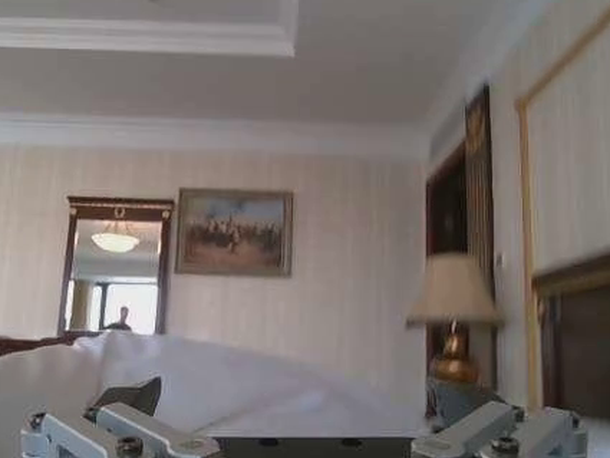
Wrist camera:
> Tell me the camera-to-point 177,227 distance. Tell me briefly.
Point 177,227 appears at a camera distance of 12.5 feet.
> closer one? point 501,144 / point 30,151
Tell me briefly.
Out of point 501,144 and point 30,151, closest to the camera is point 501,144.
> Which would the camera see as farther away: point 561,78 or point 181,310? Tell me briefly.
Between point 181,310 and point 561,78, the one that lies farther from the camera is point 181,310.
